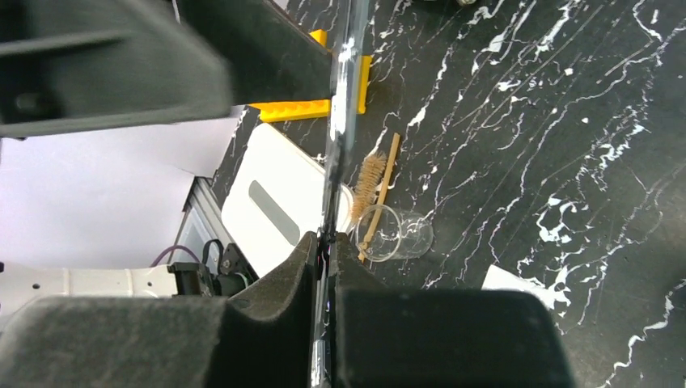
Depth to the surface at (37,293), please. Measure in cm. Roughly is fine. 39 cm.
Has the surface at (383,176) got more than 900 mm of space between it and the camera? No.
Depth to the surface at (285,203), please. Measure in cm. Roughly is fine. 55 cm.
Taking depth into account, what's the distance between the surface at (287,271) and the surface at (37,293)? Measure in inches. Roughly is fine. 18 in.
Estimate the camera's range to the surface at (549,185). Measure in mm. 313 mm.
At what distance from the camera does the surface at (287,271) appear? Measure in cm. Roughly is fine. 10 cm.
